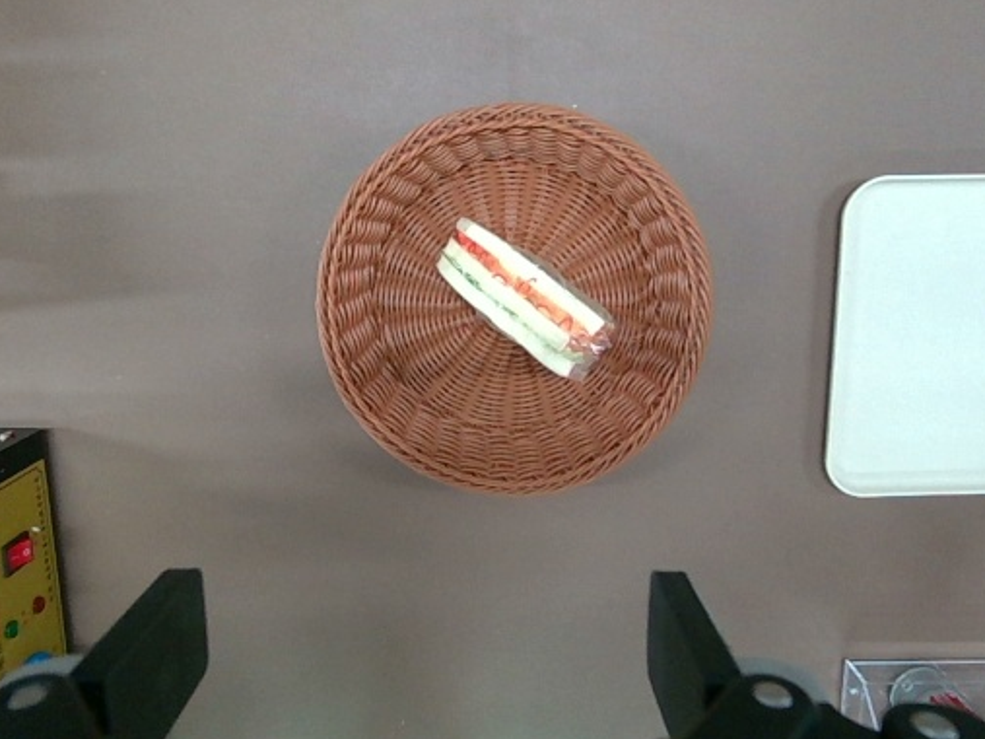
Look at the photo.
Question: Ignore everything else; how wide is the basket @ (451,397)?
Answer: 0.291 m

Question: What is the depth value of the basket @ (451,397)?
Answer: 0.618 m

Question: what is distance of the tray @ (970,325) to the camera
Answer: 0.612 m

